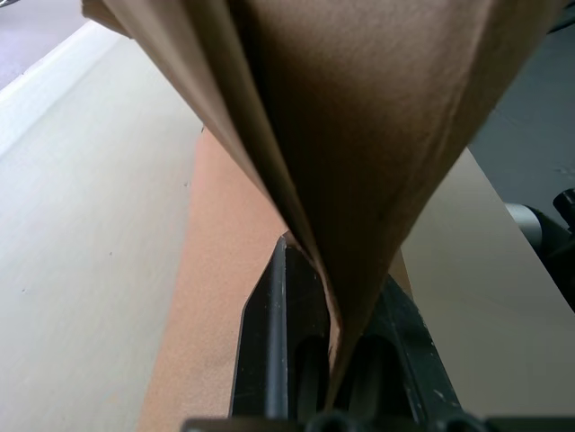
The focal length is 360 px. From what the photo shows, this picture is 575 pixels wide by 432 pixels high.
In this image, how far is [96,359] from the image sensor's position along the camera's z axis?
14.8 centimetres

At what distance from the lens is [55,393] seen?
0.455ft

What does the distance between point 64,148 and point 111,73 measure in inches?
4.17

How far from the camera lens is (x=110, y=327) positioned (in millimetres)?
158

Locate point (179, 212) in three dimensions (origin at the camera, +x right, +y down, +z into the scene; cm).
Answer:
(-6.2, -0.5, 20.7)

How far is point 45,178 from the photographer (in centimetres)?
21.8

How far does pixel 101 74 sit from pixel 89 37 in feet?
0.296

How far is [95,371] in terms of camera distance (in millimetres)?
145

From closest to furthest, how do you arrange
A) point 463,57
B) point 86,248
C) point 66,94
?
point 463,57, point 86,248, point 66,94

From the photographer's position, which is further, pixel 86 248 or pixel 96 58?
pixel 96 58

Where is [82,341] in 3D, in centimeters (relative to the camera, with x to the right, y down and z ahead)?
(-8.8, 5.2, 15.3)

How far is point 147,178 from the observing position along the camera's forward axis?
0.225 meters

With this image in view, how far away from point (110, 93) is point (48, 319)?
0.649 ft

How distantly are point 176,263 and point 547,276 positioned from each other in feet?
0.622

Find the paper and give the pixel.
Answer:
[359,135]

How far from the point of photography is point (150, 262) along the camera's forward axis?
182 mm

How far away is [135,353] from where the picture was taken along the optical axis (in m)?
0.150

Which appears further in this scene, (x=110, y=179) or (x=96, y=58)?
(x=96, y=58)
